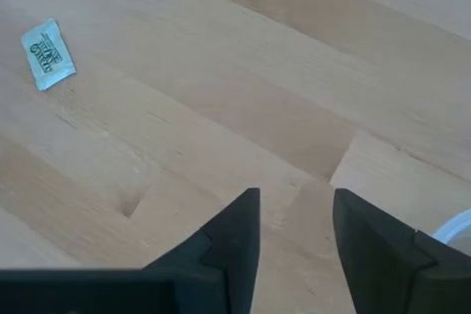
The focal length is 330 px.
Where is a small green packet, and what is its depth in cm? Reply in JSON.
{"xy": [47, 54], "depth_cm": 27.9}
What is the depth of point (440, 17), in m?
0.24
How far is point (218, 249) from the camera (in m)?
0.07
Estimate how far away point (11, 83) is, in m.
0.28
